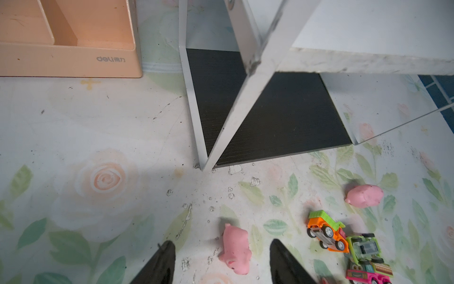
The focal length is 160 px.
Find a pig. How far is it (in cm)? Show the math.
Location: (237, 255)
Opposite edges: (223, 247), (251, 252)
Apparent size = √((251 - 223)² + (252 - 247)²) = 28 px
Physical size ≈ 3.1 cm
Distance = focal length × physical size / apparent size = 160 × 3.1 / 28 = 17.7 cm
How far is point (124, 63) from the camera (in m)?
0.21
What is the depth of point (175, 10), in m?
0.30
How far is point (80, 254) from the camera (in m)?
0.16
